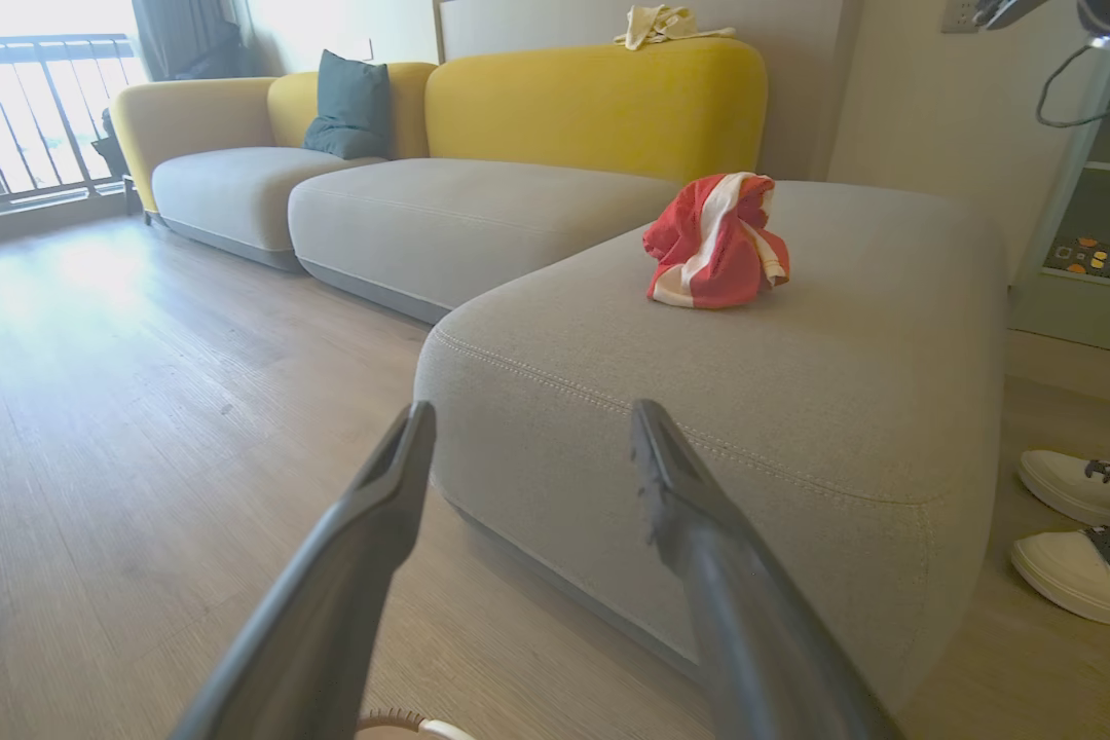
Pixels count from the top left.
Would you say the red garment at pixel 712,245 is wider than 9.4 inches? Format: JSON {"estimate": false}
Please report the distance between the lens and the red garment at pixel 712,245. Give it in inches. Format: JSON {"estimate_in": 19.8}
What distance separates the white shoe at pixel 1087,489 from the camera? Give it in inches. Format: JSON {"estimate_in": 28.9}
